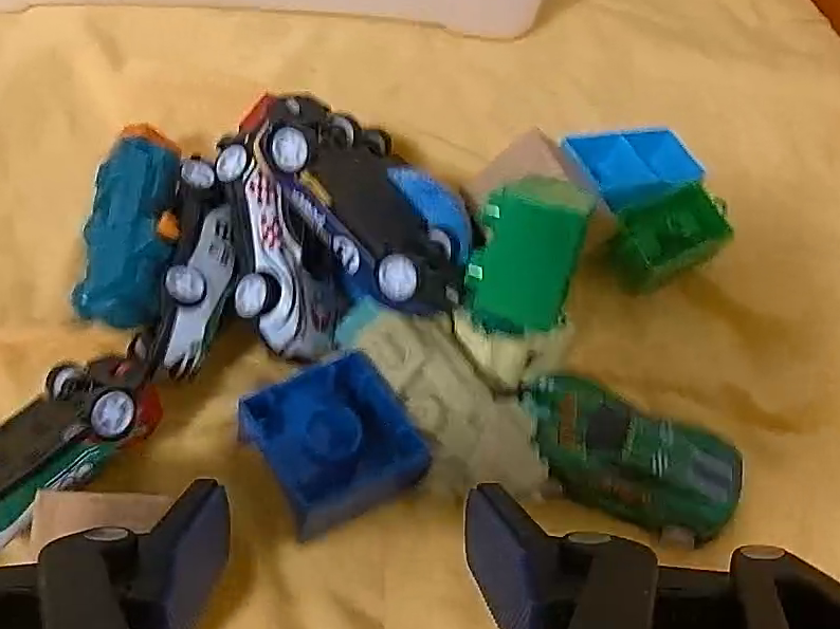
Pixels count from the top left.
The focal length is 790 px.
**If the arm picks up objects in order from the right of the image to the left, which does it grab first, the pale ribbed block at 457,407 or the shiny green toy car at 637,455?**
the shiny green toy car

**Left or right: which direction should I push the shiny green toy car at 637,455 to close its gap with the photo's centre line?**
left

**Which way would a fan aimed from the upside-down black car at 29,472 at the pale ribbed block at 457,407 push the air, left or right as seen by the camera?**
right

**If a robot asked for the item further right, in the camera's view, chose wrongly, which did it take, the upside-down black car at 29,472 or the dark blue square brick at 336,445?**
the upside-down black car

